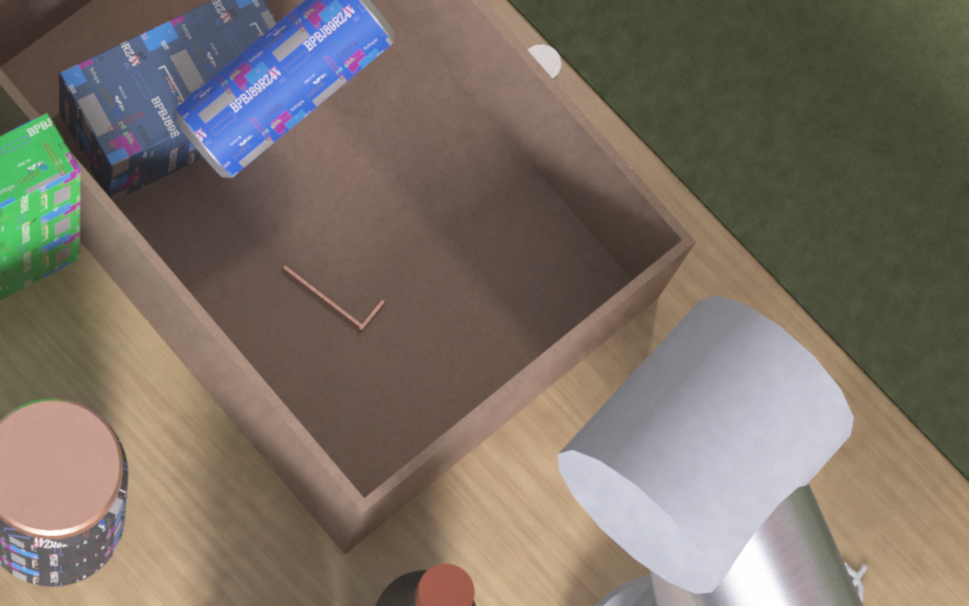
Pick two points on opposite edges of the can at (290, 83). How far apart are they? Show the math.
Real size ≈ 5.2 cm
Endpoints: (255, 41), (312, 109)
Size in pixels = √((312 − 255)² + (109 − 41)²) = 89 px
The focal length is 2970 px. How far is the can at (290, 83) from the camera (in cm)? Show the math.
Depth = focal length × real size / size in pixels = 2970 × 5.2 / 89 = 173.5 cm
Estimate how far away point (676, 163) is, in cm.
263.3
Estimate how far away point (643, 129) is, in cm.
263.9
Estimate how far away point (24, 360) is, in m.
1.812
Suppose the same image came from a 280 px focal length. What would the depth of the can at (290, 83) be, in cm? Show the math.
Depth = focal length × real size / size in pixels = 280 × 5.2 / 89 = 16.4 cm
